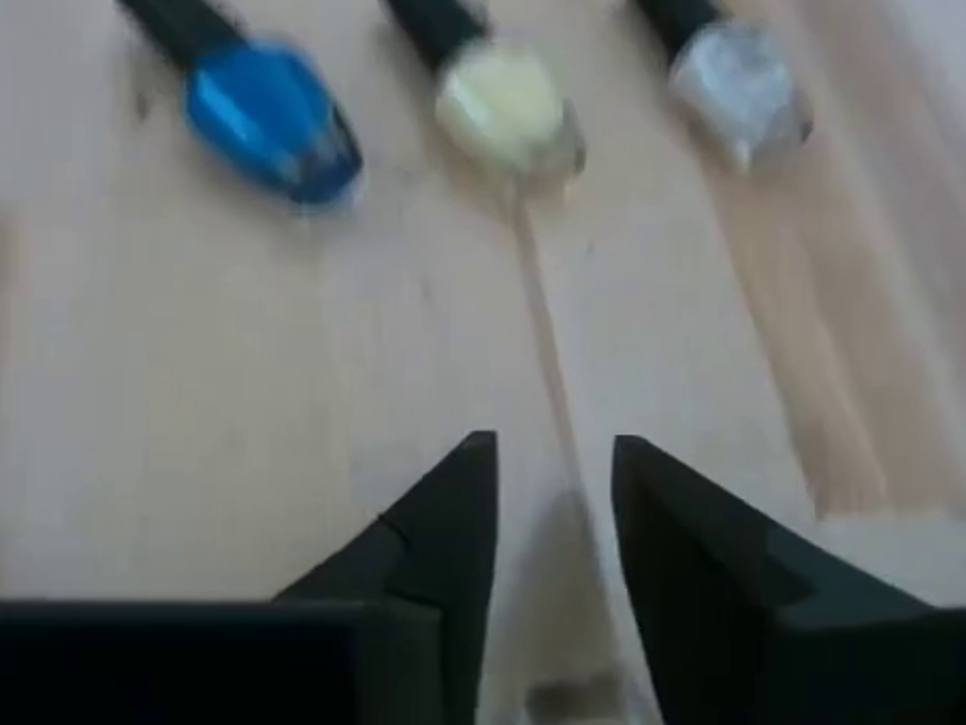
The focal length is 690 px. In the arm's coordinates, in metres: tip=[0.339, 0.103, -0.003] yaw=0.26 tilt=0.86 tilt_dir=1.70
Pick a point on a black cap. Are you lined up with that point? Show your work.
Black cap: pixel (184, 24)
Going straight down, the gripper lands at: (539, 486)
Error right in the image ≈ -0.073 m
Error up in the image ≈ 0.084 m
Image right, in the arm's axes = (cos(yaw), sin(yaw)) = (cos(0.26), sin(0.26)) = (0.966, 0.257)
Image up, in the arm's axes = (-sin(yaw), cos(yaw)) = (-0.257, 0.966)
Move = error right × image right + error up × image up = -0.073 × (0.966, 0.257) + 0.084 × (-0.257, 0.966) = (-0.092, 0.062) m
Target = tip + move = (0.339, 0.103) + (-0.092, 0.062) = (0.247, 0.165) m
Distance to move = √((-0.092)² + 0.062²) = 0.111 m
Lined up (within 0.02 m)? 0.111 ≥ 0.02, so no
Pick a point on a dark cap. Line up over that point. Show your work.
Dark cap: pixel (677, 7)
Going straight down, the gripper lands at: (539, 486)
Error right in the image ≈ 0.034 m
Error up in the image ≈ 0.116 m
Image right, in the arm's axes = (cos(yaw), sin(yaw)) = (cos(0.26), sin(0.26)) = (0.966, 0.257)
Image up, in the arm's axes = (-sin(yaw), cos(yaw)) = (-0.257, 0.966)
Move = error right × image right + error up × image up = 0.034 × (0.966, 0.257) + 0.116 × (-0.257, 0.966) = (0.003, 0.121) m
Target = tip + move = (0.339, 0.103) + (0.003, 0.121) = (0.342, 0.224) m
Distance to move = √(0.003² + 0.121²) = 0.121 m
Already lined up (within 0.02 m)? 0.121 ≥ 0.02, so no
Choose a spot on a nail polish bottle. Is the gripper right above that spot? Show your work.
Nail polish bottle: pixel (261, 107)
Going straight down, the gripper lands at: (539, 486)
Error right in the image ≈ -0.055 m
Error up in the image ≈ 0.063 m
Image right, in the arm's axes = (cos(yaw), sin(yaw)) = (cos(0.26), sin(0.26)) = (0.966, 0.257)
Image up, in the arm's axes = (-sin(yaw), cos(yaw)) = (-0.257, 0.966)
Move = error right × image right + error up × image up = -0.055 × (0.966, 0.257) + 0.063 × (-0.257, 0.966) = (-0.069, 0.047) m
Target = tip + move = (0.339, 0.103) + (-0.069, 0.047) = (0.270, 0.150) m
Distance to move = √((-0.069)² + 0.047²) = 0.083 m
Lined up (within 0.02 m)? 0.083 ≥ 0.02, so no
